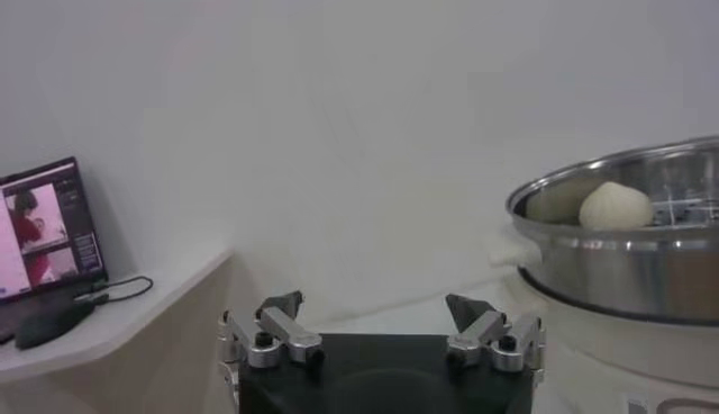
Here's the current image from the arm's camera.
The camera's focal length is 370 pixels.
Q: Where in the image do you see a laptop screen, and how far from the camera (in millimetres)?
A: (44, 232), 728 millimetres
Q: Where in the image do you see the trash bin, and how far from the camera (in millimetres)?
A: not in the image
Q: Check: point (289, 137) nearer than 1000 millimetres to camera?
A: yes
Q: Guess how far point (47, 32) is from the lens. Answer in millimetres. Roughly is fine.
A: 707 millimetres
